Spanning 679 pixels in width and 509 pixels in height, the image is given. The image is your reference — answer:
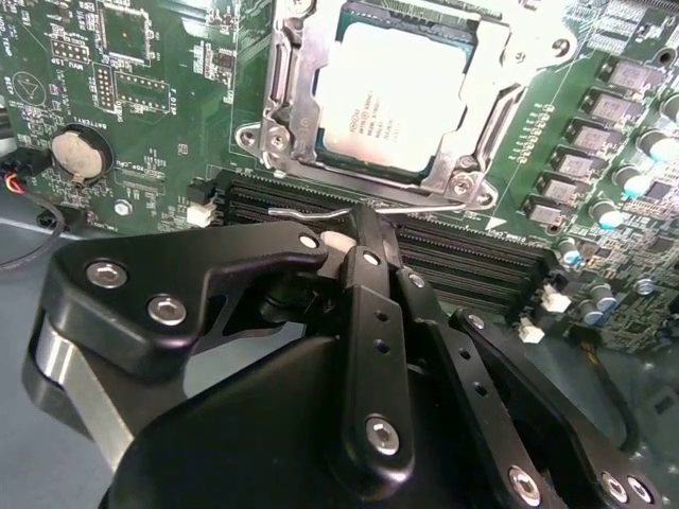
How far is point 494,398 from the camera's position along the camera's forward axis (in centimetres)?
8.4

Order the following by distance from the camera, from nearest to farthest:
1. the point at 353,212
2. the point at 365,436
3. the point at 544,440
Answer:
the point at 365,436, the point at 544,440, the point at 353,212

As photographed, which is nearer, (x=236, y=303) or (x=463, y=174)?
(x=236, y=303)

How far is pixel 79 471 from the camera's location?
121 millimetres

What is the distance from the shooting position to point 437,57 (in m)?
0.13

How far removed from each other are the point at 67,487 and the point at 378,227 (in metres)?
0.12

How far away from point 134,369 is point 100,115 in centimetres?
13.4

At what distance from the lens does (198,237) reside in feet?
0.30

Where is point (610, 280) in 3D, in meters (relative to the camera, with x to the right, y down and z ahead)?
(0.120, 0.012, 0.183)

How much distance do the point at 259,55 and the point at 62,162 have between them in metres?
0.10

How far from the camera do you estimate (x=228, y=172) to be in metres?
0.17

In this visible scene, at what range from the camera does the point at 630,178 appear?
14.6 cm

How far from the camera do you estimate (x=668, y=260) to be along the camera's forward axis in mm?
174

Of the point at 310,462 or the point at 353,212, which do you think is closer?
the point at 310,462

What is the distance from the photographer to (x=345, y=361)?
7.6 centimetres

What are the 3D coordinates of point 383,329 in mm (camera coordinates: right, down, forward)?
(10, 16, 88)

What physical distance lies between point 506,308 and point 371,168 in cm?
9.4

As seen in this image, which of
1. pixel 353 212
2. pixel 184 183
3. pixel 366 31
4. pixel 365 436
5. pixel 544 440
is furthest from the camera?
pixel 184 183

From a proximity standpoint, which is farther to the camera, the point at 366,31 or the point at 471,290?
the point at 471,290

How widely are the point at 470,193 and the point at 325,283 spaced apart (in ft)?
0.26

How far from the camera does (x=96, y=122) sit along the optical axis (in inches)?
6.47

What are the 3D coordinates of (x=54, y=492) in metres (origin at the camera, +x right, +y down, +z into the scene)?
(-0.079, 0.067, 0.116)

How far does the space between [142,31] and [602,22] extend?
0.486 ft
